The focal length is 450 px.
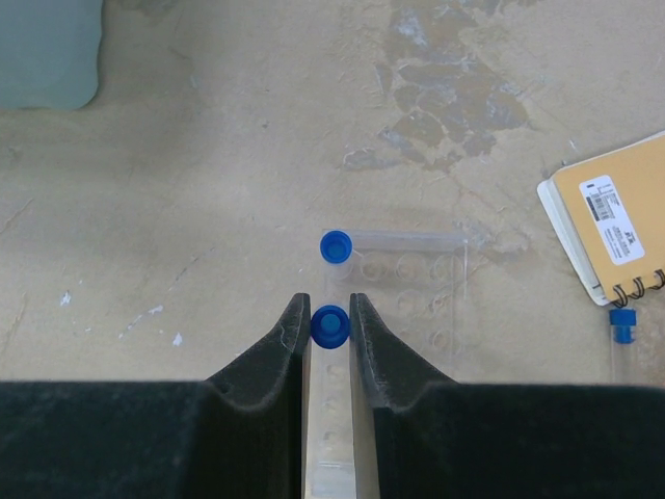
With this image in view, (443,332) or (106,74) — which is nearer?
(443,332)

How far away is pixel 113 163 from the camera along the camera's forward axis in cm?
27.4

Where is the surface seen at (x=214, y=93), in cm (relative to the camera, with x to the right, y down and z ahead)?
(-7.2, -9.6, 27.8)

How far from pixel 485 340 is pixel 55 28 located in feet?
0.914

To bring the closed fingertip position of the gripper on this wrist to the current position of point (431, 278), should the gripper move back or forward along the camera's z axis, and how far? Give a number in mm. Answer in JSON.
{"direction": "forward", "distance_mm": 114}

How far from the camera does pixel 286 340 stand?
101 millimetres

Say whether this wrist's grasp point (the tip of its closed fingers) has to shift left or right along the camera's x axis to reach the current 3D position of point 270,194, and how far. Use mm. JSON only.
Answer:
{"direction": "left", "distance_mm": 36}

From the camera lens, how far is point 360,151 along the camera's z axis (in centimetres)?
27.3

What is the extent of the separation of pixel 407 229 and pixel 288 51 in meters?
0.133

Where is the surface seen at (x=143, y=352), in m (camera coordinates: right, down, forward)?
(-0.109, 0.060, 0.260)

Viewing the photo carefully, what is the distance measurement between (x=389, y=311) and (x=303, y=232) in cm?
6.8

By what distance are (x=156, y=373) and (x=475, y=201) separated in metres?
0.212

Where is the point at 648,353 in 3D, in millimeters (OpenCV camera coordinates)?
(183, 60, 256)

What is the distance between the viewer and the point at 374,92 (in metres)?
0.277

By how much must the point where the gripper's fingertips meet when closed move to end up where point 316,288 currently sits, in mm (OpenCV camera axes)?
(-9, 5, 114)

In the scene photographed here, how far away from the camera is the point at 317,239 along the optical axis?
267 millimetres

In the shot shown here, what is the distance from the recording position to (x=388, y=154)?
27.2 cm

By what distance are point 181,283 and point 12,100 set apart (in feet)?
0.464

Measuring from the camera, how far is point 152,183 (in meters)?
0.272

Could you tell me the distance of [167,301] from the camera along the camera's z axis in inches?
10.38

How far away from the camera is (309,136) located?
274 millimetres

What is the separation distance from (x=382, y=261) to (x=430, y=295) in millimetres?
34

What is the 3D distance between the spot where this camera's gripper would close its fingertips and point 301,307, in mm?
22

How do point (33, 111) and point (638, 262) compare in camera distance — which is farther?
point (33, 111)
